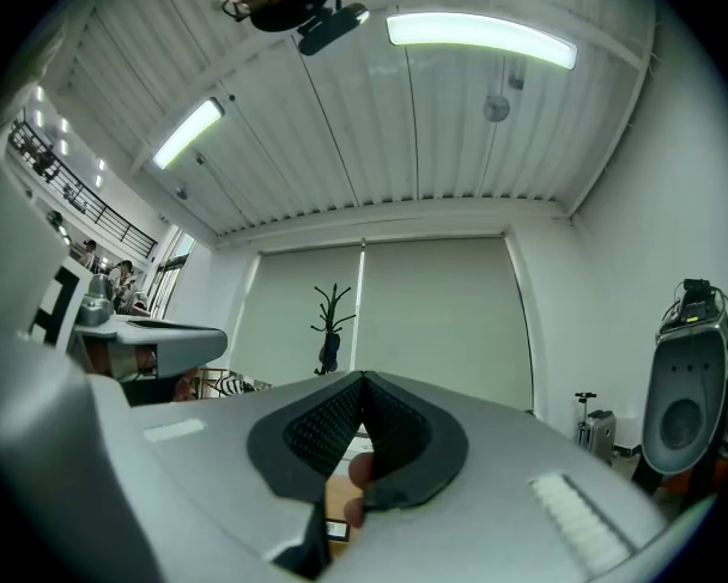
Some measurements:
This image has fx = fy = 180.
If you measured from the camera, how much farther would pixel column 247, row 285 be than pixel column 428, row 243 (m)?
Looks like 0.44 m.
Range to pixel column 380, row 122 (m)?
Looks like 1.14 m.
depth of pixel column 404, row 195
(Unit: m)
Pixel column 404, row 195 sits about 1.87 m away.
